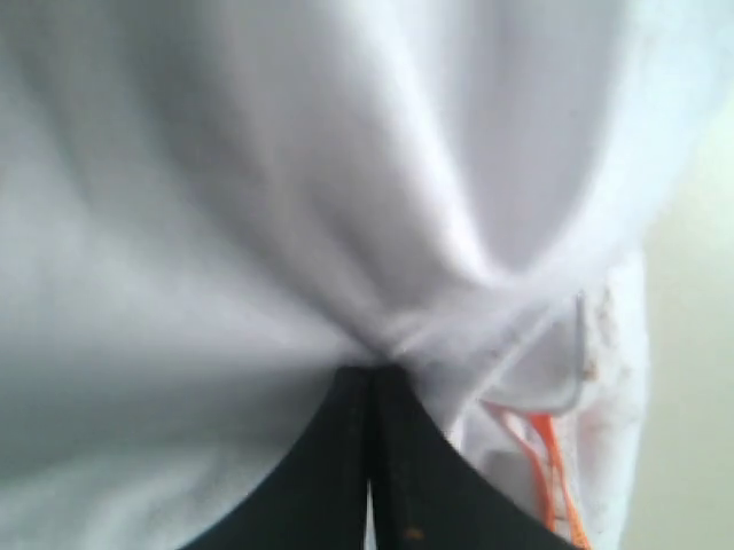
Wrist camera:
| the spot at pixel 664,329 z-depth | 136 mm. |
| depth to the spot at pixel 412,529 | 64 mm. |
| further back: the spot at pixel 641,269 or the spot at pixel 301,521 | The spot at pixel 641,269. |
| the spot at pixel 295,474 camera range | 77 mm. |
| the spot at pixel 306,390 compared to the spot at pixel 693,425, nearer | The spot at pixel 306,390. |
